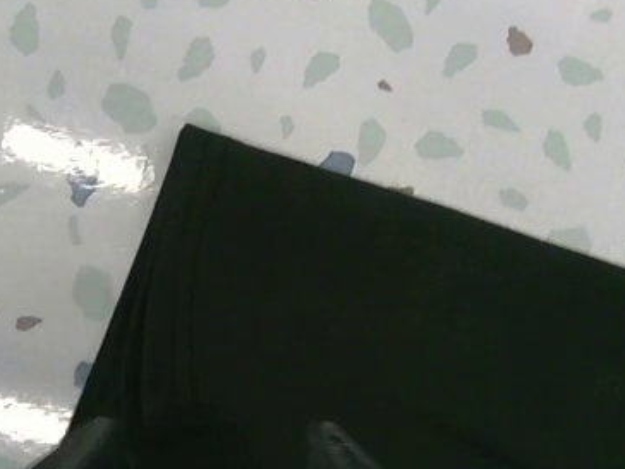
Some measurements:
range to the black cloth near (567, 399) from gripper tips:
0.162 m.
